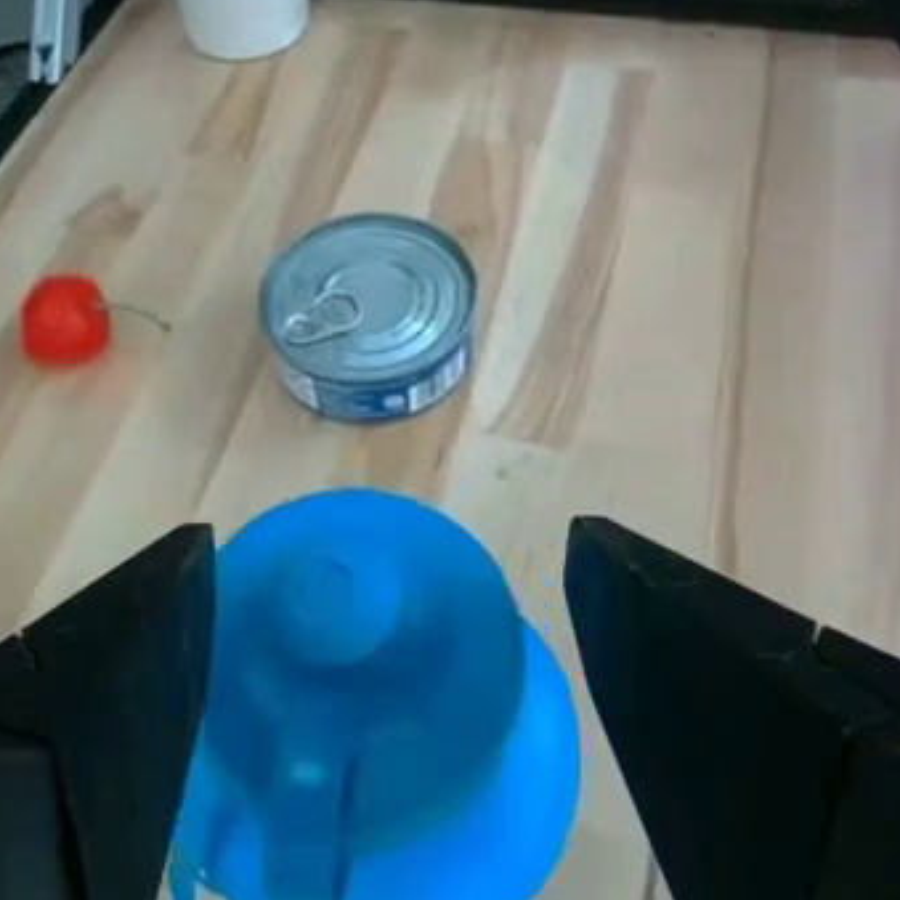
Q: Is the width of the small can at pixel column 370, row 290 above 0.2 m? True or false?
A: false
Q: Tell me how far it is between the blue bottle at pixel column 380, row 789 and the small can at pixel column 370, row 290. Round it.
A: roughly 0.25 m
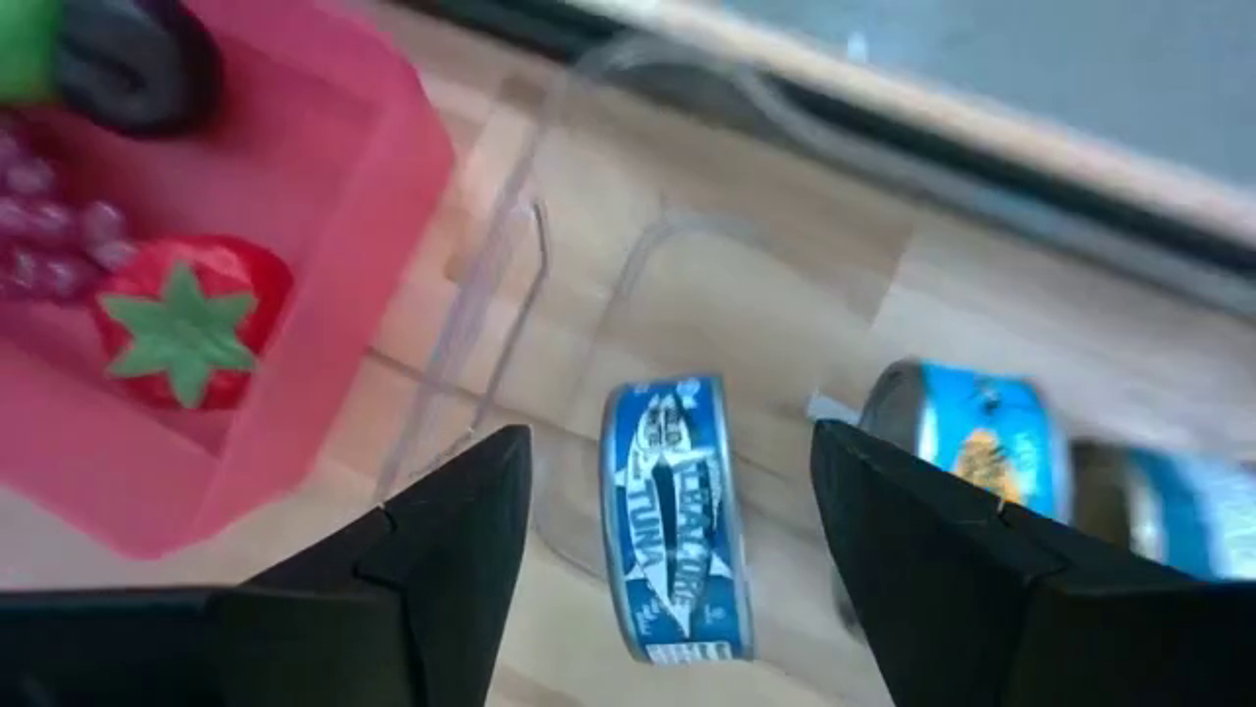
Q: Is the width of the tuna can at pixel column 670, row 499 above 0.06 m? True or false?
A: false
Q: Tell me how far it is between the strawberry at pixel column 189, row 303 and the pink tray at pixel column 311, row 175. Round it.
A: roughly 0.08 m
